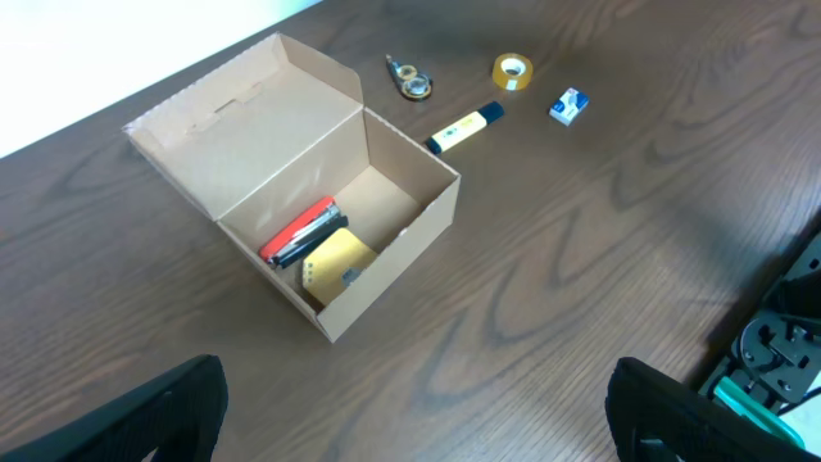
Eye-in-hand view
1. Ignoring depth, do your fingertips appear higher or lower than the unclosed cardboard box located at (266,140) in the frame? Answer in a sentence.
The fingertips are lower in the frame.
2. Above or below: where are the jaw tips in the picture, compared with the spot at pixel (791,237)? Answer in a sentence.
In the picture, the jaw tips are below the spot at pixel (791,237).
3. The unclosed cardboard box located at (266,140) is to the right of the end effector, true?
no
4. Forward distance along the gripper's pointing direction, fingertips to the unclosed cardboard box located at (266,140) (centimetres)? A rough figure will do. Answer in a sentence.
That'd be 36 cm.
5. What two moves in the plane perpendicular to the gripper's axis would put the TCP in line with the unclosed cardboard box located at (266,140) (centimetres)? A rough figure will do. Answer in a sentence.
The gripper should go 15 cm to the left and 3 cm down.
